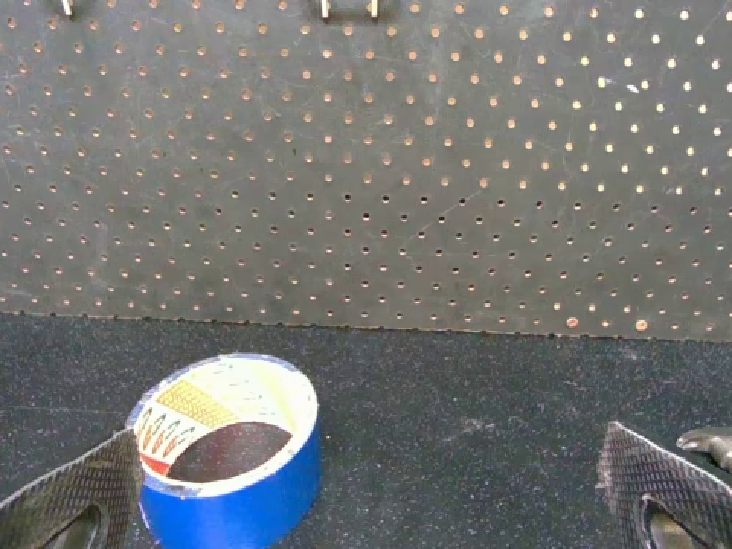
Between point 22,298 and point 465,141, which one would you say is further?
point 22,298

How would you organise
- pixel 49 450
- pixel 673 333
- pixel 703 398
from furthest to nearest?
pixel 673 333 > pixel 703 398 > pixel 49 450

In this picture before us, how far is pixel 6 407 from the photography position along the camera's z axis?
30.8cm

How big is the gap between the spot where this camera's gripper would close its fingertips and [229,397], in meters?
0.205

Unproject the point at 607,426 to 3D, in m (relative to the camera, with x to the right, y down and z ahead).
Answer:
(0.146, 0.092, 0.298)

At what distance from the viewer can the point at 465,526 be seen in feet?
0.791

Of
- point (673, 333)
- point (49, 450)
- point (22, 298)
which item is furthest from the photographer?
point (22, 298)

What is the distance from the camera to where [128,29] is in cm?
30.0

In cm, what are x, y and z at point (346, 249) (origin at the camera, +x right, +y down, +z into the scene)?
(-1.3, -1.8, 35.2)

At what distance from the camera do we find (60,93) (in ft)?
1.046

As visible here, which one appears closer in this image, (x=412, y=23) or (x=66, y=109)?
(x=412, y=23)

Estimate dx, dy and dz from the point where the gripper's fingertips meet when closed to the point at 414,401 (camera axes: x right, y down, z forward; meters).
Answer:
(0.029, 0.049, 0.215)

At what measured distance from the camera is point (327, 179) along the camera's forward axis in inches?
13.04

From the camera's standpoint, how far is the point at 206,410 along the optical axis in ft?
0.923

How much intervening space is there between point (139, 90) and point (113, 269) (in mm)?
134

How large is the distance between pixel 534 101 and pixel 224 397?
0.252 m

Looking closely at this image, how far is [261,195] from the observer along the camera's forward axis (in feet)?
1.115

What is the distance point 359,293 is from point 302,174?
0.095 m

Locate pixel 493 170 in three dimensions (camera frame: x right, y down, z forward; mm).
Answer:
(82, -67, 320)

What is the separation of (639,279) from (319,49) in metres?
0.264

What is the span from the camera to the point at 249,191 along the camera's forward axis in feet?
1.111

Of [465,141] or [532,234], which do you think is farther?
[532,234]

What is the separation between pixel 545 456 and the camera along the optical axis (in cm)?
27.7

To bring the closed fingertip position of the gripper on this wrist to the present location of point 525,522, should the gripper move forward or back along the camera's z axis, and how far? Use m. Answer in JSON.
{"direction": "forward", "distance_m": 0.145}

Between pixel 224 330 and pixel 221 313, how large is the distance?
0.045 feet

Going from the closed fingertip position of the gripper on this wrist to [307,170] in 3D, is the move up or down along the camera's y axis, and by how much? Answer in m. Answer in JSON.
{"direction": "up", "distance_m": 0.100}

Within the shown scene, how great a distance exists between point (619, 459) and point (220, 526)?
0.181 metres
